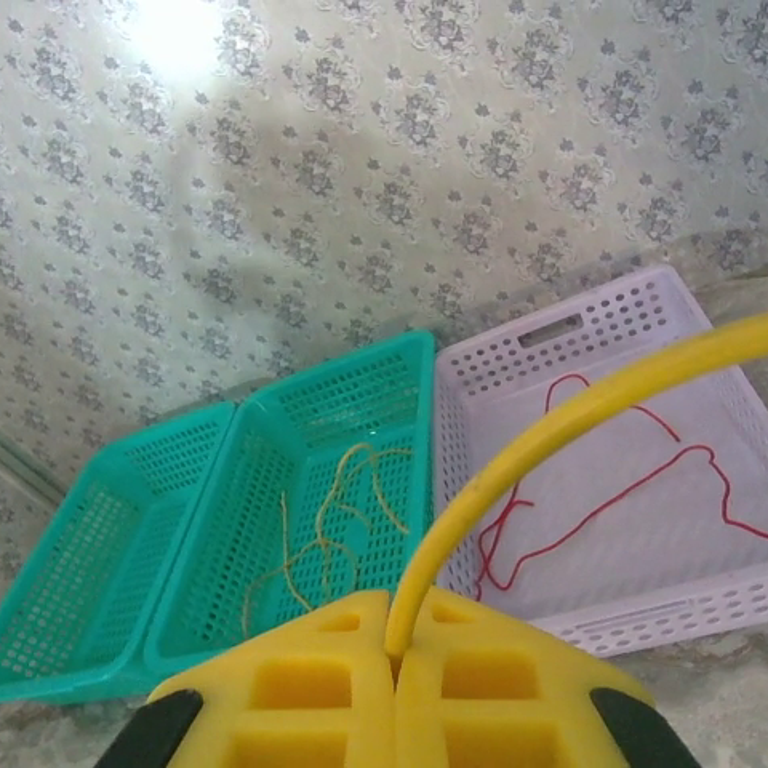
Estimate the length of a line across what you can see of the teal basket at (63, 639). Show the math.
True size ≈ 35.7 cm
Edges: (45, 699), (227, 403)
Size in the image = √((227 − 45)² + (699 − 403)²) = 347 px
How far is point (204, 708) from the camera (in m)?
0.06
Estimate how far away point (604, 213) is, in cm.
62.6
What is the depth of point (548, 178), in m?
0.61
